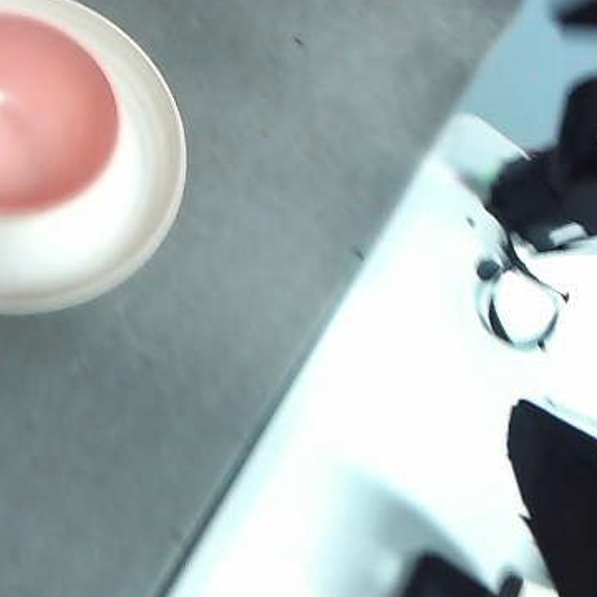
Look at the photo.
Does a rightward nudge carry the white plate at pixel (52, 259) away from the centre or toward the centre of the image? Answer: toward the centre
For someone looking through this camera's viewfinder, is the bowl at pixel (0, 106) on their right or left? Answer: left
Imagine arms parked at each side of the frame. Which arm, right or left, would need to stretch less to reach the bowl at pixel (0, 106)? Answer: left
